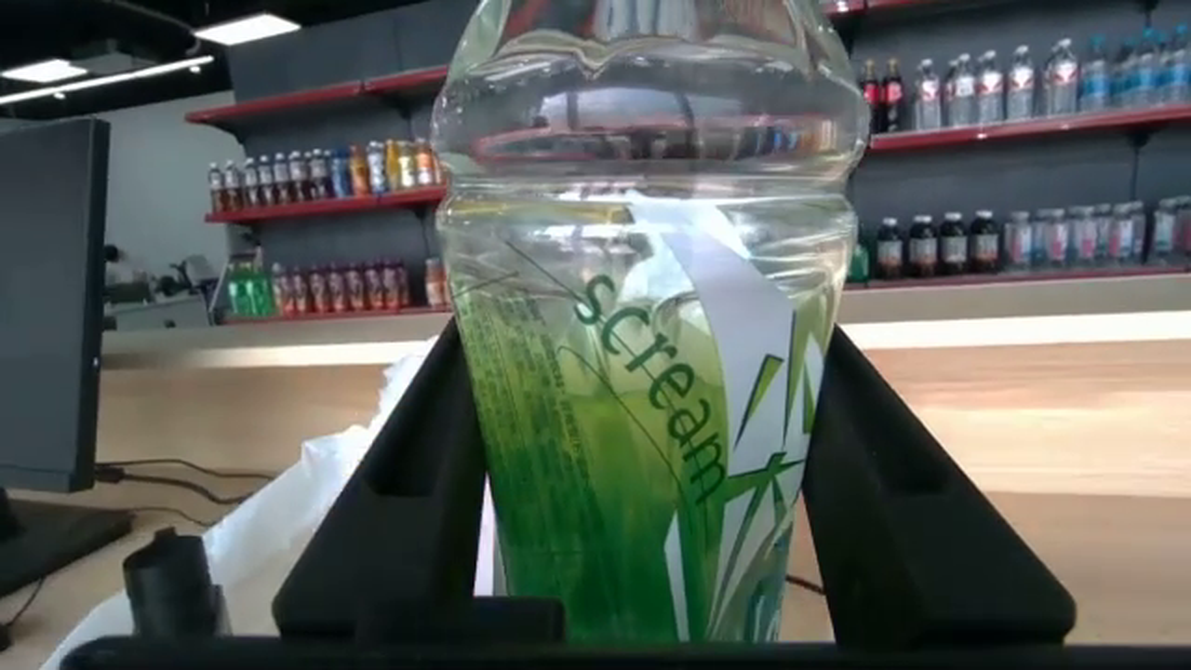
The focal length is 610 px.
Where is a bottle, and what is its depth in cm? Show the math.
Pixel: (1018, 95)
Edge pixels: (1021, 45), (1021, 120)
Size in pixels = 120 − 45 = 75 px
Physical size ≈ 19.8 cm
Distance = focal length × physical size / size in pixels = 610 × 19.8 / 75 = 161.0 cm
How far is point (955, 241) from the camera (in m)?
1.824
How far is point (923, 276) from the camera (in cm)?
186.3
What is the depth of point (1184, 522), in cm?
47.3
